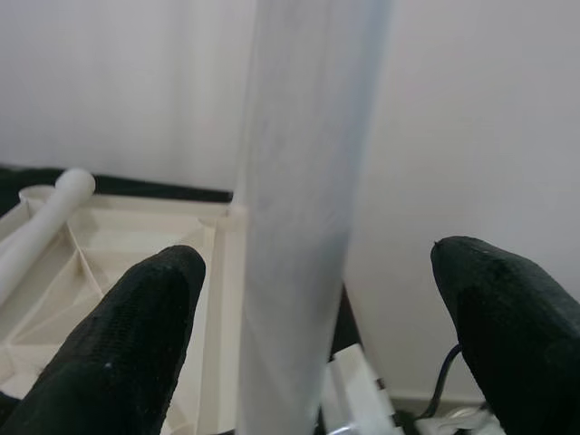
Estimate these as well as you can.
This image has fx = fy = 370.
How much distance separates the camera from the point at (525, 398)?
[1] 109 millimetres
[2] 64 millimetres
2
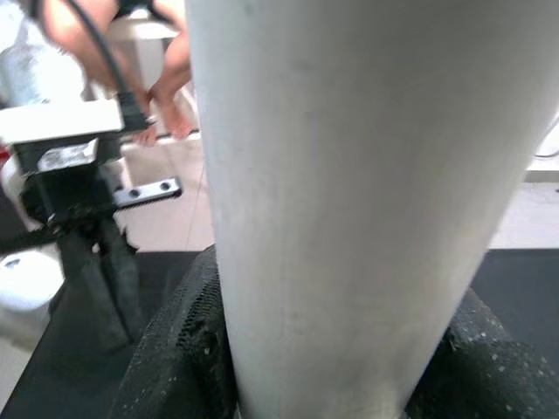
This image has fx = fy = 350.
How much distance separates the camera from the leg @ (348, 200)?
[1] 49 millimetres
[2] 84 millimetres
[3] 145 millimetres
1
